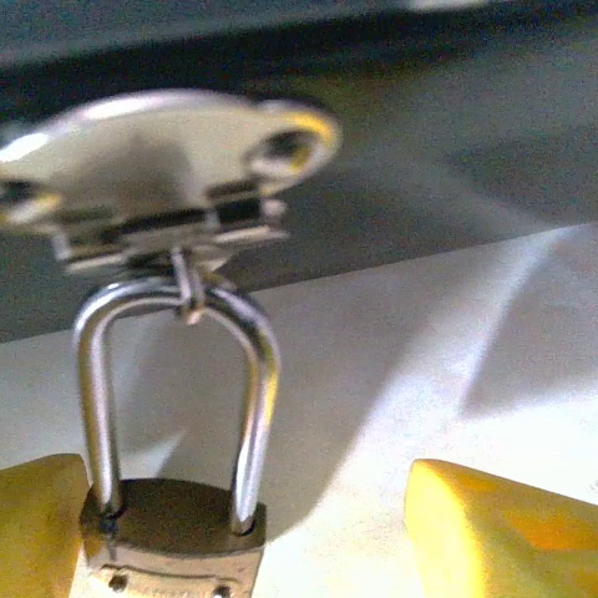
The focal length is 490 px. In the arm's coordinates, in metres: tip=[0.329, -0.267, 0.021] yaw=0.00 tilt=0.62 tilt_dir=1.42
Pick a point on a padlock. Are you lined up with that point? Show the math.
Padlock: at (165, 538)
Where the gripper would land if it went straight down: (247, 482)
Error right in the image ≈ -0.015 m
Error up in the image ≈ -0.009 m
Image right, in the arm's axes = (cos(yaw), sin(yaw)) = (cos(0.00), sin(0.00)) = (1.000, 0.000)
Image up, in the arm's axes = (-sin(yaw), cos(yaw)) = (0.000, 1.000)
Move = error right × image right + error up × image up = -0.015 × (1.000, 0.000) + (-0.009) × (0.000, 1.000) = (-0.015, -0.009) m
Goal = tip + move = (0.329, -0.267) + (-0.015, -0.009) = (0.314, -0.276) m
Length of the move = √((-0.015)² + (-0.009)²) = 0.017 m
Lined up (within 0.02 m)? 0.017 < 0.02, so yes
